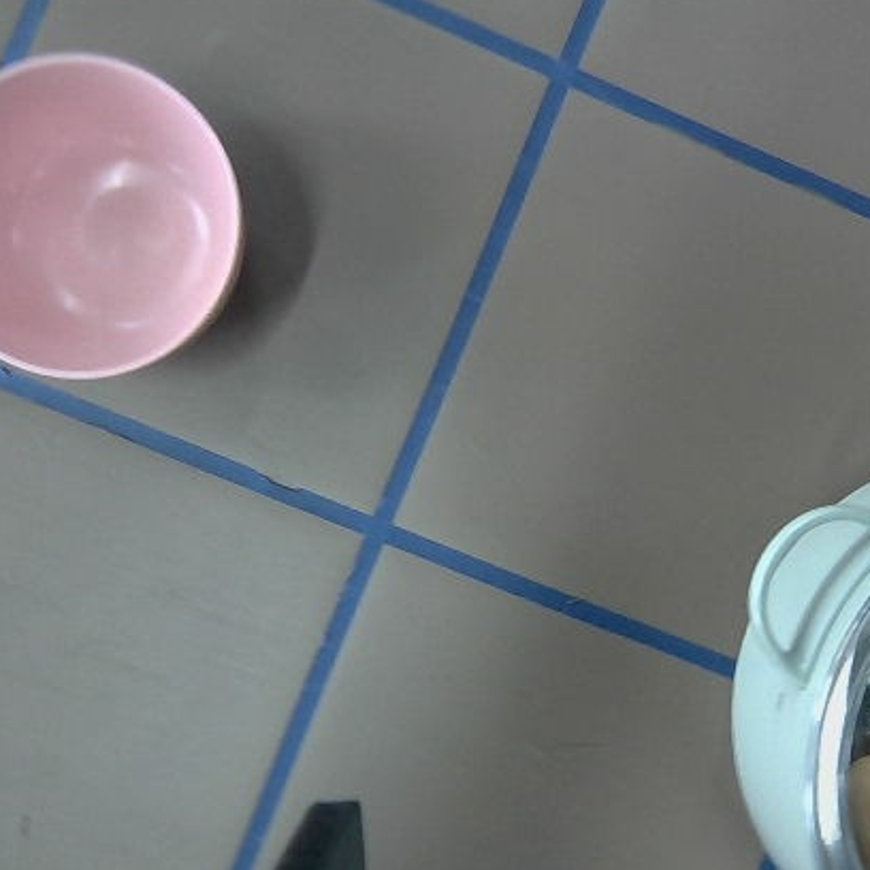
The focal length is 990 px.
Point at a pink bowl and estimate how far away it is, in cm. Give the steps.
Location: (75, 197)
Edges: (76, 54), (76, 378)
Size in pixels = 378 − 54 = 324 px
True size ≈ 13.6 cm
Distance = focal length × true size / size in pixels = 990 × 13.6 / 324 = 41.6 cm
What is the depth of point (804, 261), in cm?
48.8
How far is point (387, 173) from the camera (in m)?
0.47
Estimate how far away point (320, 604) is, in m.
0.48
